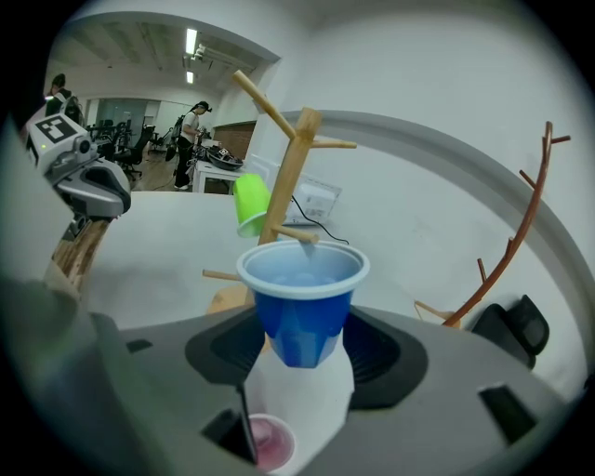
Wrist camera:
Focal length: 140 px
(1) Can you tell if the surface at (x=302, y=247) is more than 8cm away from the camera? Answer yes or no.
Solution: yes
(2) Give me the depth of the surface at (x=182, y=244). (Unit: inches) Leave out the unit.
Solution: 13.0
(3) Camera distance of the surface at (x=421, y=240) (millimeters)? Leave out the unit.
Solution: 616
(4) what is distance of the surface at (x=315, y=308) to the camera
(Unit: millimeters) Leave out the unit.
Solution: 60
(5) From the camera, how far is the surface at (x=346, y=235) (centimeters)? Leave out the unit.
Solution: 93.1
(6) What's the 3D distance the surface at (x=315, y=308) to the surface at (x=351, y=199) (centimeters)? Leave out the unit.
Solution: 93.8
